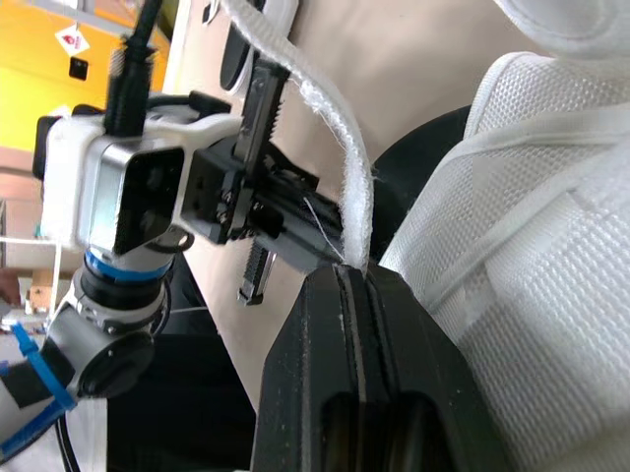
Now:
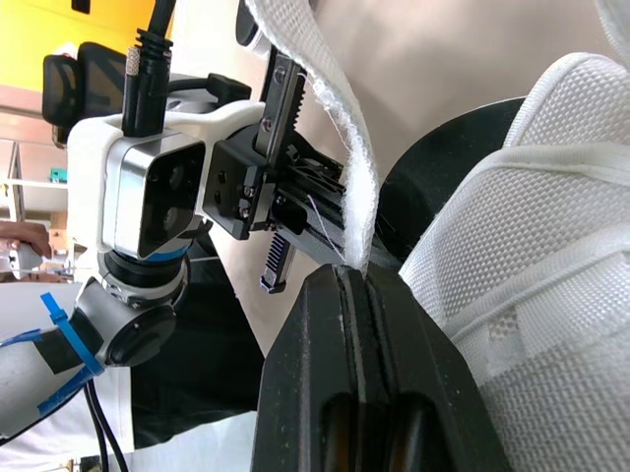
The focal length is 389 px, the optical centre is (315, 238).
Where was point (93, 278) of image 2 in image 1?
[67, 304]
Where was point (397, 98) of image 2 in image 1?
[373, 110]
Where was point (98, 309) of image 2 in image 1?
[71, 337]
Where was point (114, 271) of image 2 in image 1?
[90, 293]
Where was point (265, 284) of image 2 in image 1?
[243, 296]
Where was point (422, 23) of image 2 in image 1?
[394, 40]
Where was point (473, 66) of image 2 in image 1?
[443, 69]
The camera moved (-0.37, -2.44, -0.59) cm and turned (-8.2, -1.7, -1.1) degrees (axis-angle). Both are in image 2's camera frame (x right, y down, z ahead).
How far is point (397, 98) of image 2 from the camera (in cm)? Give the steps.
Same point in image 1: (373, 110)
Lens distortion: small
With the camera's turn undone = (373, 110) rotated by (8.2, 1.7, 1.1) degrees = (392, 45)
Disparity in y = 45 − 98 = -53 px
Pixels from centre = 45 − 238 = -193 px
Depth = (focal length × move down − pixels from centre × move ahead) / disparity = (389 × (-2.44) − (-193) × (-0.59)) / (-53) = (-949.16 − 113.87) / (-53) = -1063.03 / (-53) = 20.1 cm
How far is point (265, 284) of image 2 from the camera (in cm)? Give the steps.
Same point in image 1: (243, 296)
Lens distortion: small
With the camera's turn undone = (243, 296) rotated by (8.2, 1.7, 1.1) degrees = (255, 238)
Disparity in y = 238 − 284 = -46 px
Pixels from centre = 238 − 238 = 0 px
Depth = (focal length × move down − pixels from centre × move ahead) / disparity = (389 × (-2.44) − 0 × (-0.59)) / (-46) = (-949.16 − 0) / (-46) = -949.16 / (-46) = 20.6 cm
